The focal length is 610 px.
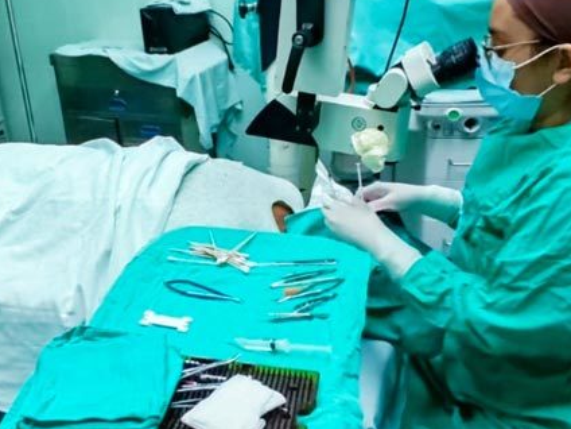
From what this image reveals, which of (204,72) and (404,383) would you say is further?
(204,72)

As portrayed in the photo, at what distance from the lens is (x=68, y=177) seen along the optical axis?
151cm

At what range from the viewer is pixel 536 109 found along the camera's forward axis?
3.16 feet

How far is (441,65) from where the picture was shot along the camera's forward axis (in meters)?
1.02

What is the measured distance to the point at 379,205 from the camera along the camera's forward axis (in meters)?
1.25

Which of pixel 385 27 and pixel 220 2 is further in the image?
pixel 220 2

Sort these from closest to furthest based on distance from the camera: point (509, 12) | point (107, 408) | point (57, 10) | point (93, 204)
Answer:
point (107, 408)
point (509, 12)
point (93, 204)
point (57, 10)

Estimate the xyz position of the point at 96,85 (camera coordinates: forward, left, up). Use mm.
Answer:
(2793, 904, 615)

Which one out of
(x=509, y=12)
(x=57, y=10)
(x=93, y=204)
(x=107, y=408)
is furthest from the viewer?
(x=57, y=10)

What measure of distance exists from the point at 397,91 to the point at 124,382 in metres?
0.66

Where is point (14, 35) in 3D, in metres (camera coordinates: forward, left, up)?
(2.92, 1.38, 0.91)

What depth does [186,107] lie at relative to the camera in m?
2.72

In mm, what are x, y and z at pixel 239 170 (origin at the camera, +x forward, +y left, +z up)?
(1682, 131, 122)

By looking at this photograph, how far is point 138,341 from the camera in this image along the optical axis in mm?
768

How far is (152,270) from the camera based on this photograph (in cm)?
96

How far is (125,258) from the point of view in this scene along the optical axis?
4.37ft

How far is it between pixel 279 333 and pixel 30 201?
2.91ft

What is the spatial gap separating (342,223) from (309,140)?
195 millimetres

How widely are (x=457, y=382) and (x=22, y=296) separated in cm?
86

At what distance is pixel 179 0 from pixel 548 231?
89.1 inches

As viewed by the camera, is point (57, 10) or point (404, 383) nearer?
point (404, 383)

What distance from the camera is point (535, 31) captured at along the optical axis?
0.91 m

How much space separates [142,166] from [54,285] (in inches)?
16.3
